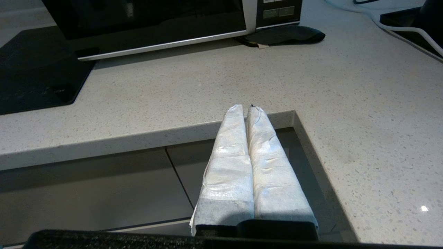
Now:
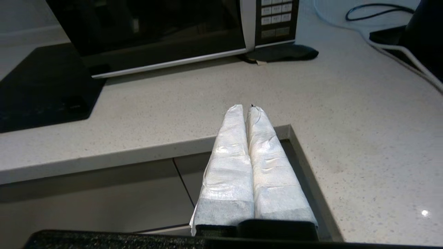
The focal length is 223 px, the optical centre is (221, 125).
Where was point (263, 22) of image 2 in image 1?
[265, 1]
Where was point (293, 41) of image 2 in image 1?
[298, 23]
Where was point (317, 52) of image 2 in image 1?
[323, 35]
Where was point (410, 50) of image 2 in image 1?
[426, 31]
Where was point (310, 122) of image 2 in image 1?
[317, 108]
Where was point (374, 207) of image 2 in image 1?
[393, 202]
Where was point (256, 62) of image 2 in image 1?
[258, 45]
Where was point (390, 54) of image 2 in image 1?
[403, 37]
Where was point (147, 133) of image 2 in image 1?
[136, 119]
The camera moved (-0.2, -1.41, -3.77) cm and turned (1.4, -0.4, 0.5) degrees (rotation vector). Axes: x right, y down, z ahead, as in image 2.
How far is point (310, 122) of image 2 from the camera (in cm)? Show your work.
Same point in image 1: (317, 108)
Lens distortion: small
Without the rotation = (317, 108) rotated by (-1.4, 0.4, -0.5) degrees = (319, 113)
Disparity in x = 319 − 310 = 9 px, too small to triangulate
Depth by eye ≈ 37.5 cm
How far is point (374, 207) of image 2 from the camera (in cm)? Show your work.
Same point in image 1: (393, 202)
Lens distortion: small
Without the rotation = (393, 202) rotated by (-1.4, 0.4, -0.5) degrees = (398, 207)
Disparity in x = 398 − 374 = 24 px
Pixels from centre = 398 − 221 = 177 px
Depth = (focal length × move right − pixels from centre × move ahead) ÷ disparity = (223 × (-0.2) − 177 × (-3.77)) ÷ 24 = (-44.6 − (-667.29)) ÷ 24 = 622.69 ÷ 24 = 25.9 cm
